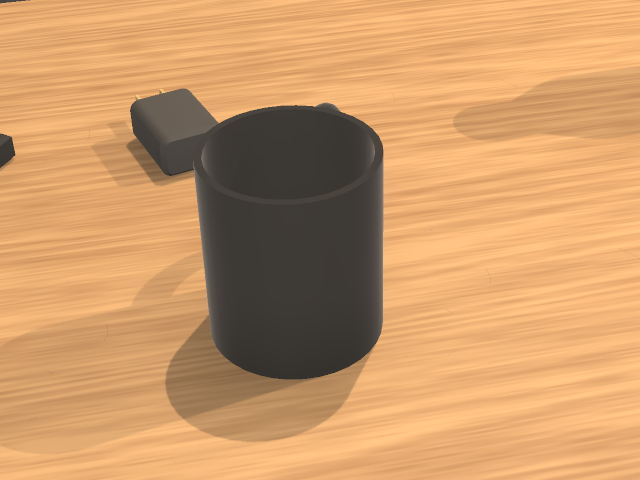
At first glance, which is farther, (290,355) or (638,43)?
(638,43)

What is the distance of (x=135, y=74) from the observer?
0.63 meters

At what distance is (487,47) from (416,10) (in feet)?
0.20

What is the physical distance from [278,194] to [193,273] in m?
0.05

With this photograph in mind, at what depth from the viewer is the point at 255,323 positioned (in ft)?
1.38

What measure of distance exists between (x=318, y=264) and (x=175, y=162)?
0.16 m

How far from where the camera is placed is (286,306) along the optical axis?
1.358 ft

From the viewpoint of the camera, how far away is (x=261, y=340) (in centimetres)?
42.6

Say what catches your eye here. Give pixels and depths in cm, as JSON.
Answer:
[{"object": "charger", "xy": [170, 128], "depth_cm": 54.3}]

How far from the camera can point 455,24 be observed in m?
0.67

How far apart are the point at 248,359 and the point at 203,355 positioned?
21 mm

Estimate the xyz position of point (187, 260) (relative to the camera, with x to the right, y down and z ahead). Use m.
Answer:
(-0.056, 0.009, 0.496)

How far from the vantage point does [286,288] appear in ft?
1.34

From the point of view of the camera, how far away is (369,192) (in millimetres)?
404

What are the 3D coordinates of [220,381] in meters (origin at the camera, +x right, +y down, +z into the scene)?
(-0.036, 0.052, 0.434)

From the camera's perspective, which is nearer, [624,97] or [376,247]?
[376,247]

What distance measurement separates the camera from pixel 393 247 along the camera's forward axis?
0.50 m

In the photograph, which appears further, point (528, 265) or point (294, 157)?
point (528, 265)
